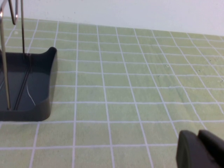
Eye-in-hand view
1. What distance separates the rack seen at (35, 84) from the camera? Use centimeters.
Roughly 48.2 centimeters.
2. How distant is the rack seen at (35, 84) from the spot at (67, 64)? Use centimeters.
Roughly 10.2 centimeters in a straight line.
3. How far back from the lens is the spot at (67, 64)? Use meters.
Somewhere near 0.547 meters.
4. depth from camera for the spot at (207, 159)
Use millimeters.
It's 85 millimeters away.
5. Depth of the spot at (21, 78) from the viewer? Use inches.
19.3 inches, roughly.
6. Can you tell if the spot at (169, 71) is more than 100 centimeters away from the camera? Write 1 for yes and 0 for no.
0
